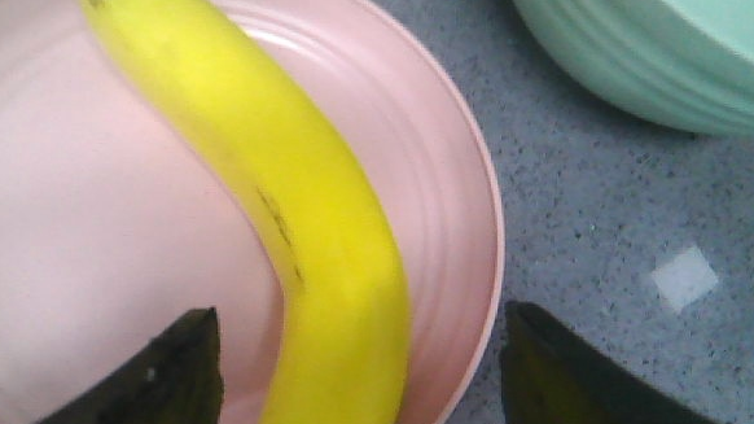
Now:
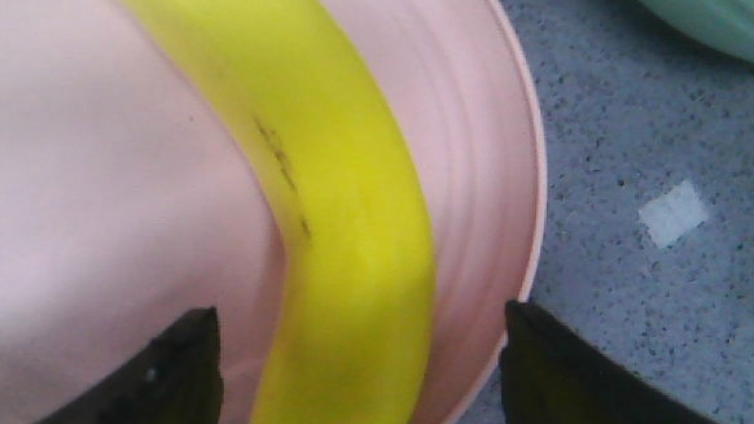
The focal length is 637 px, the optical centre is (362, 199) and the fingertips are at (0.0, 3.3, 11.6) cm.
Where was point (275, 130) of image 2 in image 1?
[273, 198]
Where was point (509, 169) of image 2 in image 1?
[474, 224]
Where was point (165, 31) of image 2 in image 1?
[186, 124]
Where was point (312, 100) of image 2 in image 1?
[302, 172]
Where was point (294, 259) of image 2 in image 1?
[291, 303]
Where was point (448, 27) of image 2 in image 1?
[419, 111]
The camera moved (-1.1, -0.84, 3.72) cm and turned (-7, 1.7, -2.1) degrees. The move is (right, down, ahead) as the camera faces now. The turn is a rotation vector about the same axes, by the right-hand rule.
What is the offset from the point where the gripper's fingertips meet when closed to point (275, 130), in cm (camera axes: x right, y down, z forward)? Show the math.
Same point in image 1: (273, 198)
Lens distortion: small
With the camera's turn undone = (273, 198) rotated by (7, -1.7, 2.1) degrees = (254, 116)
Disparity in x = 254 - 275 = -21 px
Pixels from centre = 254 - 362 = -108 px
Depth = (focal length × move right - pixels from centre × move ahead) / disparity = (637 × (-1.1) - (-108) × 3.72) / (-21) = (-700.7 - (-401.76)) / (-21) = -298.94 / (-21) = 14.2 cm
Right of the camera = (x - centre x) × depth / focal length = (275 - 362) × 14.2 / 637 = -1.9 cm
Down from the camera = (y - centre y) × depth / focal length = (130 - 199) × 14.2 / 637 = -1.5 cm
Offset = (right, down, depth) - fingertips = (-1.9, -1.5, 14.2) - (0.0, 3.3, 11.6) = (-1.9, -4.8, 2.6) cm
Is that point where the fingertips would close? no
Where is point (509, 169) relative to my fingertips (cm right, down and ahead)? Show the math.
Same point in image 1: (474, 224)
Lens distortion: small
With the camera's turn undone = (474, 224) rotated by (7, -1.7, 2.1) degrees = (455, 150)
Disparity in x = 455 - 509 = -54 px
Pixels from centre = 455 - 362 = 93 px
Depth = (focal length × move right - pixels from centre × move ahead) / disparity = (637 × (-1.1) - 93 × 3.72) / (-54) = (-700.7 - 345.96) / (-54) = -1046.66 / (-54) = 19.4 cm
Right of the camera = (x - centre x) × depth / focal length = (509 - 362) × 19.4 / 637 = 4.5 cm
Down from the camera = (y - centre y) × depth / focal length = (169 - 199) × 19.4 / 637 = -0.9 cm
Offset = (right, down, depth) - fingertips = (4.5, -0.9, 19.4) - (0.0, 3.3, 11.6) = (4.5, -4.2, 7.8) cm
Is that point where the fingertips would close? no
